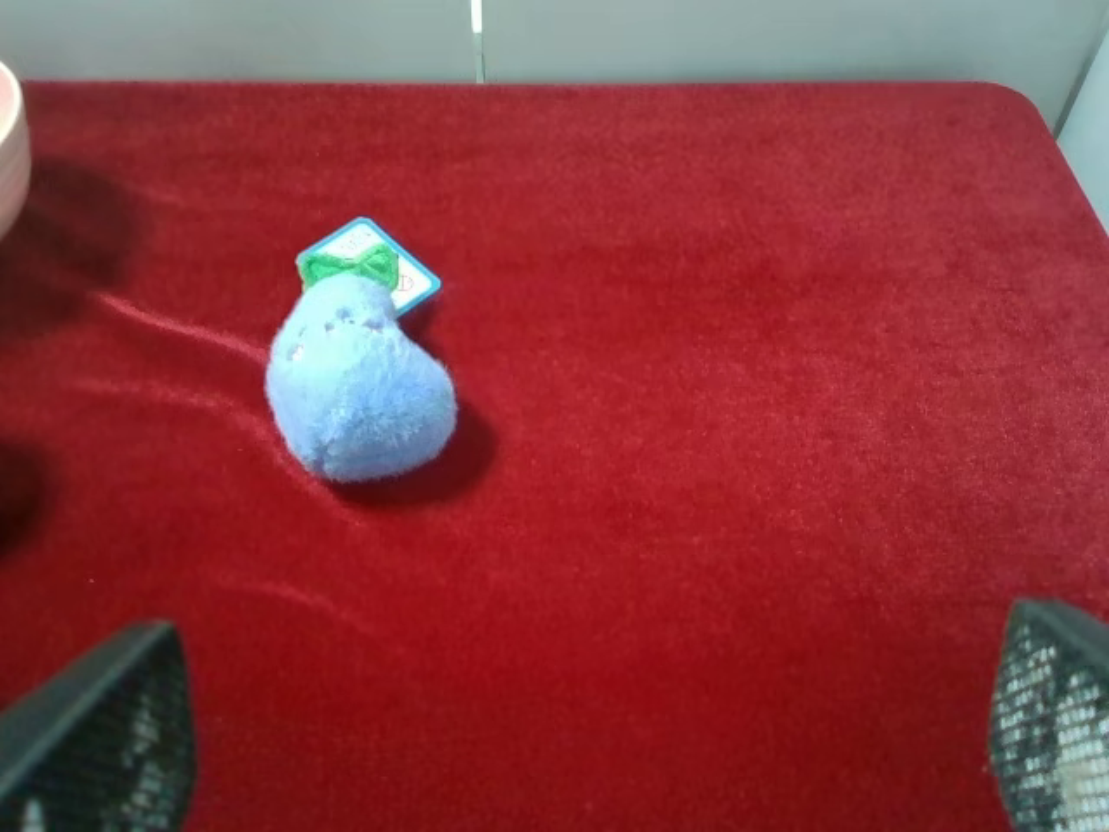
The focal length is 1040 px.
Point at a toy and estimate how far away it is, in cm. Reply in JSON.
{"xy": [359, 390], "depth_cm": 37.1}
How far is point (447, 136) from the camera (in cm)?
55.3
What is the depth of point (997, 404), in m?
0.419
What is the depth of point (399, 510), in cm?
39.8
